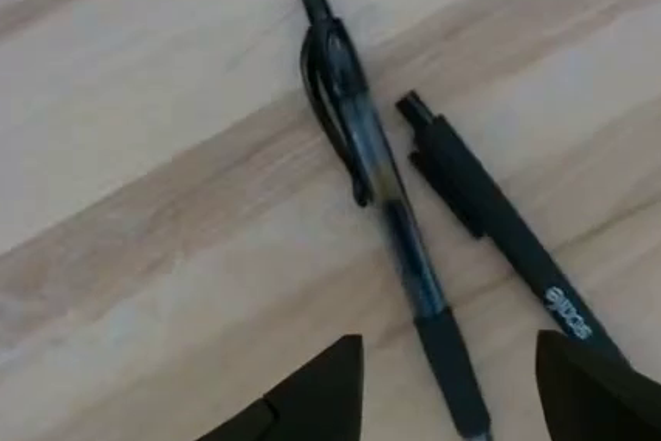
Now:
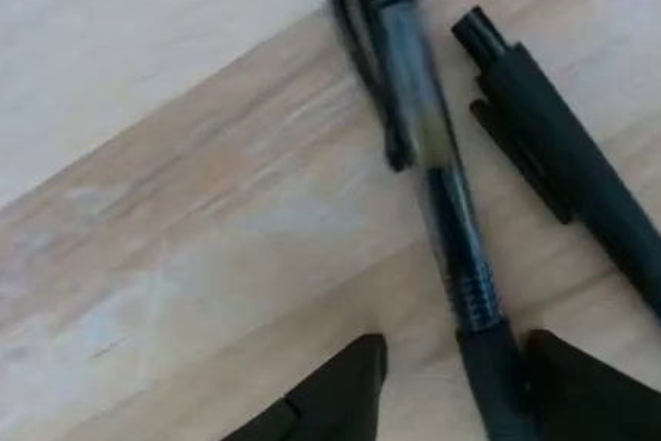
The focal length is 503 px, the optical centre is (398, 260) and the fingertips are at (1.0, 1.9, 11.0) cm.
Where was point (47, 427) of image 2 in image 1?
[73, 403]
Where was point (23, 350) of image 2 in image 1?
[60, 339]
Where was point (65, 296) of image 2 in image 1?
[97, 295]
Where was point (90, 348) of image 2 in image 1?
[116, 337]
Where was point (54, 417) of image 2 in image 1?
[81, 393]
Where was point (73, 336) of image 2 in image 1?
[102, 327]
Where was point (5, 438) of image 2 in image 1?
[35, 413]
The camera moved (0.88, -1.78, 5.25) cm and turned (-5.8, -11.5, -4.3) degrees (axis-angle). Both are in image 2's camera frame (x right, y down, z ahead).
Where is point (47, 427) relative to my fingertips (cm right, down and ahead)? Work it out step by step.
Same point in image 1: (73, 403)
Lens distortion: small
Without the rotation = (73, 403) rotated by (5.8, 11.5, 4.3) degrees = (199, 320)
Parallax in x = 199 - 47 = 152 px
Pixels from centre = 199 - 398 = -199 px
Depth = (focal length * move right - pixels from centre * move ahead) / parallax = (503 * 0.88 - (-199) * 5.25) / 152 = (442.64 - (-1044.75)) / 152 = 1487.39 / 152 = 9.8 cm
Right of the camera = (x - centre x) * depth / focal length = (47 - 398) * 9.8 / 503 = -6.8 cm
Down from the camera = (y - centre y) * depth / focal length = (427 - 260) * 9.8 / 503 = 3.3 cm
From the fingertips = (right, down, depth) - fingertips = (-6.8, 3.3, 9.8) - (1.0, 1.9, 11.0) = (-7.8, 1.4, -1.2) cm
Between the fingers? no
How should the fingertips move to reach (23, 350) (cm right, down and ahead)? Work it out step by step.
Same point in image 1: (60, 339)
Lens distortion: small
Without the rotation = (60, 339) rotated by (5.8, 11.5, 4.3) degrees = (190, 263)
Parallax in x = 190 - 23 = 167 px
Pixels from centre = 190 - 398 = -208 px
Depth = (focal length * move right - pixels from centre * move ahead) / parallax = (503 * 0.88 - (-208) * 5.25) / 167 = (442.64 - (-1092)) / 167 = 1534.64 / 167 = 9.2 cm
Right of the camera = (x - centre x) * depth / focal length = (23 - 398) * 9.2 / 503 = -6.9 cm
Down from the camera = (y - centre y) * depth / focal length = (350 - 260) * 9.2 / 503 = 1.6 cm
From the fingertips = (right, down, depth) - fingertips = (-6.9, 1.6, 9.2) - (1.0, 1.9, 11.0) = (-7.9, -0.3, -1.8) cm
Between the fingers? no
